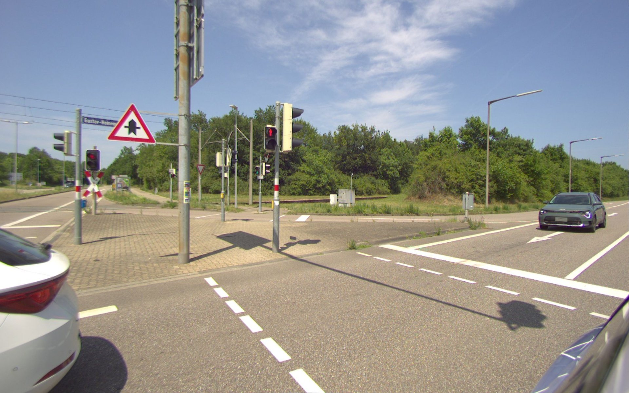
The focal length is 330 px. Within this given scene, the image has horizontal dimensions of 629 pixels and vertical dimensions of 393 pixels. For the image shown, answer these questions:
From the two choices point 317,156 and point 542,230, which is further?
point 317,156

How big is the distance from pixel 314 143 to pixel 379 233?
151ft

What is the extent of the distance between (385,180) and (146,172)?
142 feet

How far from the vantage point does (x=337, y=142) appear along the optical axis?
7259 cm

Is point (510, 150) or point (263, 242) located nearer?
point (263, 242)

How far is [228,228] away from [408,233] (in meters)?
6.47

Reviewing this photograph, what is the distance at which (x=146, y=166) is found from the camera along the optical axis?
61353 millimetres

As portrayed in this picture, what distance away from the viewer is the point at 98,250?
7.76 meters

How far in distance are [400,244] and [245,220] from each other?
27.4 feet

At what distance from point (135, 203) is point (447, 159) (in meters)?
31.1

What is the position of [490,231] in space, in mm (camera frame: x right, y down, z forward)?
(7107, 1450, 12788)

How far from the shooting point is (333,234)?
35.1 feet

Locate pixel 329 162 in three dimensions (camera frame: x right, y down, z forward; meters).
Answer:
(3.48, -5.15, 57.85)

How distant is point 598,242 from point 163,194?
4164 cm

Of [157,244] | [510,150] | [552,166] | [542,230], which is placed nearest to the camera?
[157,244]

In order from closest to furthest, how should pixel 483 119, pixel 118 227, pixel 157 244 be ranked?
pixel 157 244 → pixel 118 227 → pixel 483 119

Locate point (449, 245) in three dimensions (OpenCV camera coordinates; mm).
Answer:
(3975, 1437, 9303)

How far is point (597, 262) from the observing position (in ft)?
22.7

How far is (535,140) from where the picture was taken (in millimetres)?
46186

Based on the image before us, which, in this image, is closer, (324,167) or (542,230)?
(542,230)

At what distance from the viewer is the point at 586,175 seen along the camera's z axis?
58.1 meters

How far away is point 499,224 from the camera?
50.5ft

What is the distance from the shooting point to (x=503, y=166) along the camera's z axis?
32557 mm
